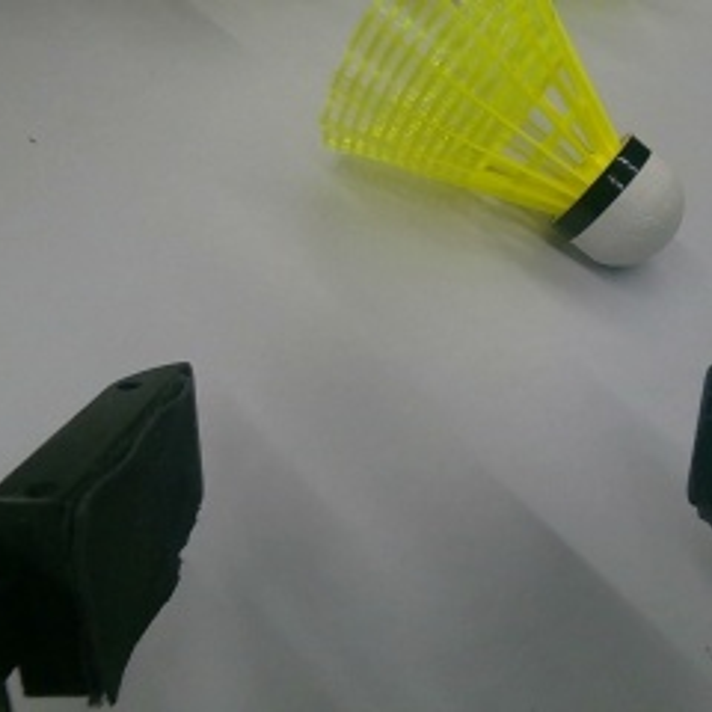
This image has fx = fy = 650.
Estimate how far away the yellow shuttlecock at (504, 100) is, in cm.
13.9
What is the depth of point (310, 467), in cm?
12.1
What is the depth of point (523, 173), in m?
0.143
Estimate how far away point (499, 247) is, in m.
0.158
